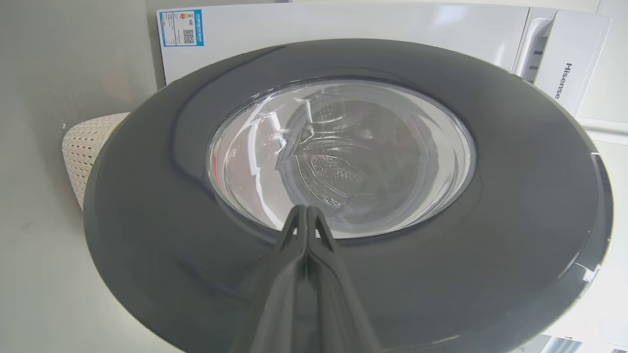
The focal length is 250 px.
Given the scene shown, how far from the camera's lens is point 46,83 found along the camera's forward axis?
1.125ft

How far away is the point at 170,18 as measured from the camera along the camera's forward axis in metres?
0.45

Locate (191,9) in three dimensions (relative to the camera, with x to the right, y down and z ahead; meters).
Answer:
(-0.213, -0.291, 0.435)

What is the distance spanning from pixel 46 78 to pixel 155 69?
8.20 inches

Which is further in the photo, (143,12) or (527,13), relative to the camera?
(143,12)

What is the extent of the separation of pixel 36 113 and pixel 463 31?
0.62m

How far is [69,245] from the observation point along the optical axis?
1.292 feet

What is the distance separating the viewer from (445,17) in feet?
1.15

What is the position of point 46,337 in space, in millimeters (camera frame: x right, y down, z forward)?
(-438, 263, 361)

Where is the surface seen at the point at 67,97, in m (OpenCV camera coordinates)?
(-0.386, -0.124, 0.374)

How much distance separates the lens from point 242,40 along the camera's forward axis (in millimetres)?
430

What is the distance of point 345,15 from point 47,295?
64.0 centimetres

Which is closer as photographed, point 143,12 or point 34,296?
point 34,296

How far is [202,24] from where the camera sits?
0.44 metres

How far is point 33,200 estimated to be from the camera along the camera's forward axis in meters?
0.34

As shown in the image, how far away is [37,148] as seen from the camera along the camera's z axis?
339mm

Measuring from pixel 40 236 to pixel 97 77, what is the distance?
0.28 meters

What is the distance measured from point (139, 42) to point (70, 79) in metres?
0.16

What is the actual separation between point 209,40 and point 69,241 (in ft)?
1.38

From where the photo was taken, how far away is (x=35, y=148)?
33.7 cm
